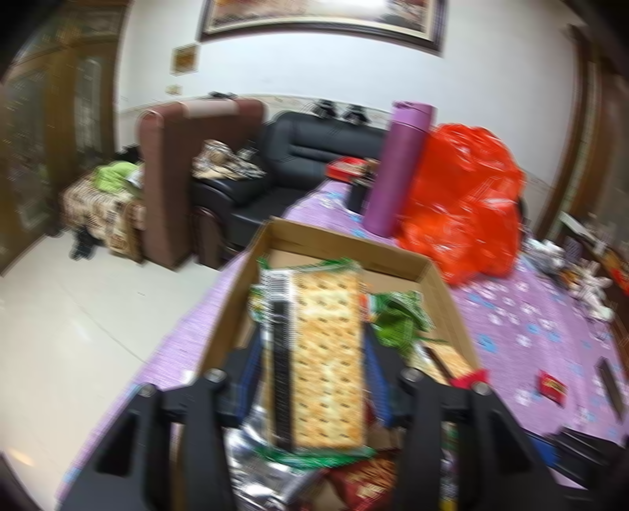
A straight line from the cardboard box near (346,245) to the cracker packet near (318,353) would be 0.188 metres long.
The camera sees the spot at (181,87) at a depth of 1.514 metres.
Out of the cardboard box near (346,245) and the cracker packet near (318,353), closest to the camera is the cracker packet.
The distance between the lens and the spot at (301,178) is 1.407 metres.
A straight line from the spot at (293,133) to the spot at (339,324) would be 1.542 metres long.
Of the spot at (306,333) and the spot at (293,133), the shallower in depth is the spot at (306,333).
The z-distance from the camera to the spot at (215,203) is 1.105 metres.
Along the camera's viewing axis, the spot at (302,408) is 0.092 metres out.
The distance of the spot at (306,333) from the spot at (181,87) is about 2.490 metres.
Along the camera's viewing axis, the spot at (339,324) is 0.102 metres out.
